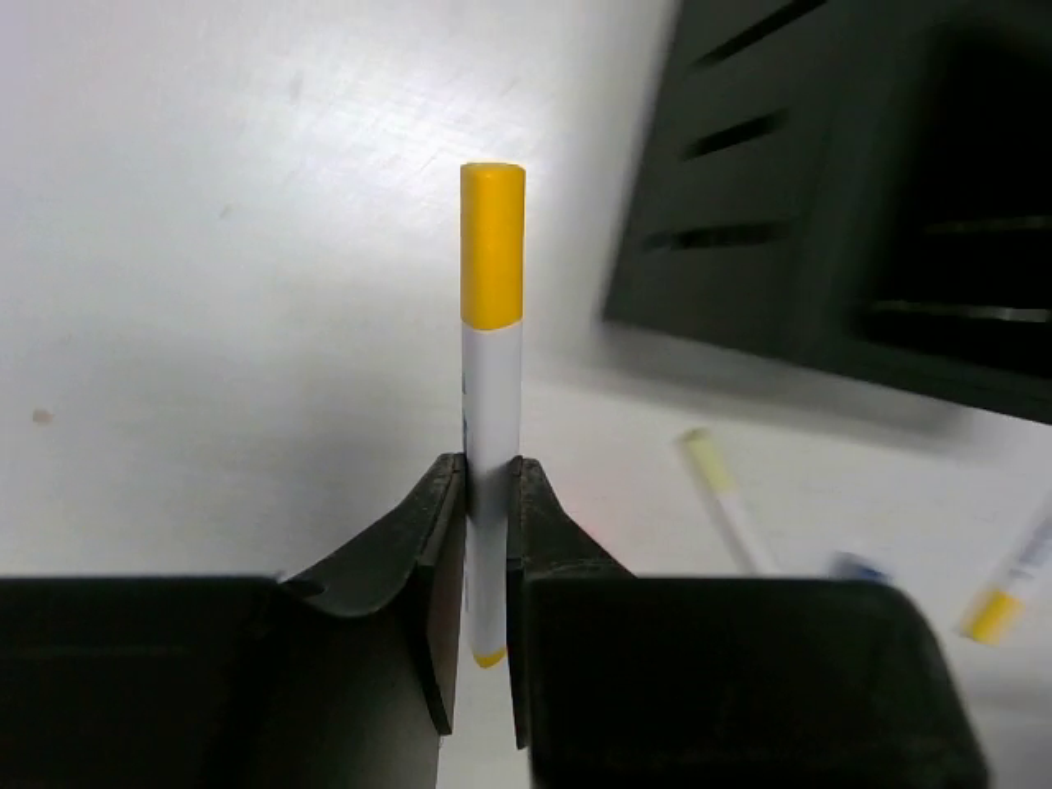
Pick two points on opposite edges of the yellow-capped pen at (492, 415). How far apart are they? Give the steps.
Physical span ≈ 1.2 cm
Endpoints: (464, 415), (520, 415)
Span in pixels = 520 − 464 = 56 px
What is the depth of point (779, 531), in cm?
32.1
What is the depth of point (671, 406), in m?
0.294
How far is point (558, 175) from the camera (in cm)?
26.1
